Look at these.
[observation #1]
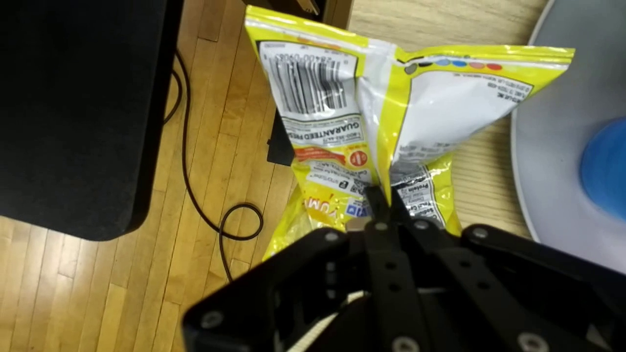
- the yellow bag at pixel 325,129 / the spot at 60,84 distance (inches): 5.3
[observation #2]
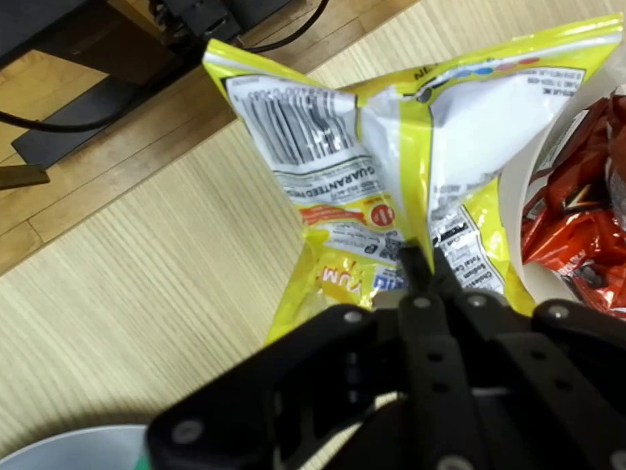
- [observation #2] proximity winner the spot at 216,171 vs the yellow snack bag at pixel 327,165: yellow snack bag at pixel 327,165
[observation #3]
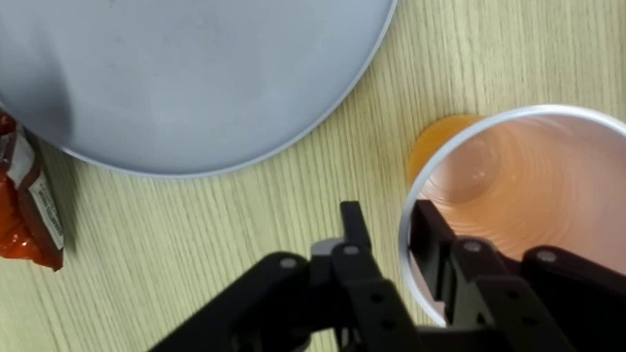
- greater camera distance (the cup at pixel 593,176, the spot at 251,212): spot at 251,212
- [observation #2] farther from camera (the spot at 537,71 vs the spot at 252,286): spot at 252,286
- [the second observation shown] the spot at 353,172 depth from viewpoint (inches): 6.2
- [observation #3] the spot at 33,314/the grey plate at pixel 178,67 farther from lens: spot at 33,314
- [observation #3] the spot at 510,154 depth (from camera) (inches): 10.4
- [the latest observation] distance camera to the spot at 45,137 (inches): 10.3
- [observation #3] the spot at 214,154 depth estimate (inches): 10.6
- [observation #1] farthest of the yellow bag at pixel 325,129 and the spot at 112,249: spot at 112,249
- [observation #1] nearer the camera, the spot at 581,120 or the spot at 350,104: spot at 350,104
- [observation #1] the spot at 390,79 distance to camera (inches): 5.5
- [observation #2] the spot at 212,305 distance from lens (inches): 13.1
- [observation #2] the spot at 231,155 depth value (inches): 12.3
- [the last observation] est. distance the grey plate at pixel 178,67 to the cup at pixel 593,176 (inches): 8.9
